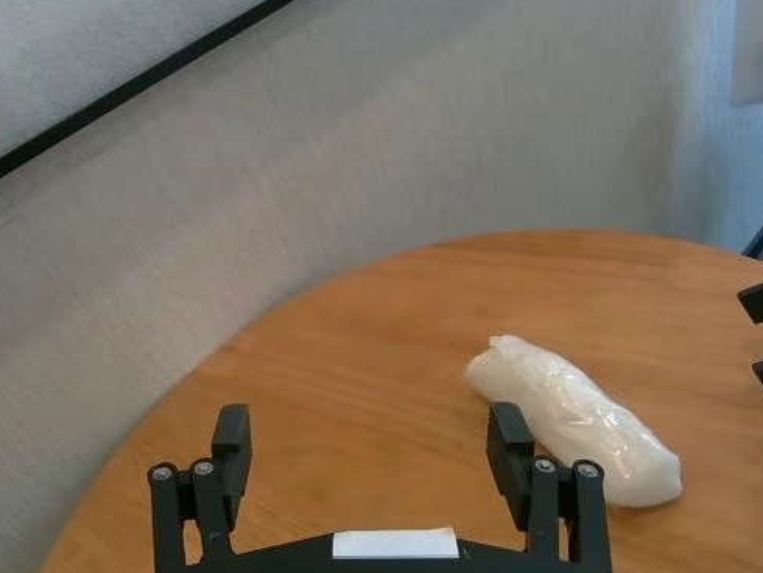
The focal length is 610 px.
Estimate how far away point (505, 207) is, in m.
0.79
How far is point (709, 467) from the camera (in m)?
0.33
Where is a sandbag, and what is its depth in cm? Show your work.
Position in the image: (572, 422)
Endpoints: (488, 347), (671, 501)
Span in the image = √((671 − 488)² + (501 − 347)²) = 239 px
Actual span ≈ 13.2 cm
Depth = focal length × actual span / span in the image = 610 × 13.2 / 239 = 33.7 cm
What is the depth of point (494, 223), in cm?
78.2
